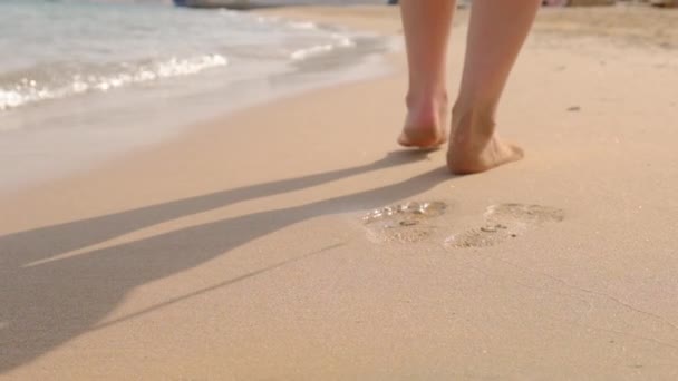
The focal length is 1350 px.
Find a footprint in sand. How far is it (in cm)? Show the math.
Location: (505, 224)
Edges: (445, 244), (561, 209)
Apparent span = sqrt((561 - 445)^2 + (244 - 209)^2) = 121 px
Real span ≈ 16.5 cm
Distance = focal length * real span / apparent span = 1350 * 16.5 / 121 = 184.1 cm
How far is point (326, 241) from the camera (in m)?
1.794
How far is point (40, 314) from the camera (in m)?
1.605
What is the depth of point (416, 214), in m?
1.895
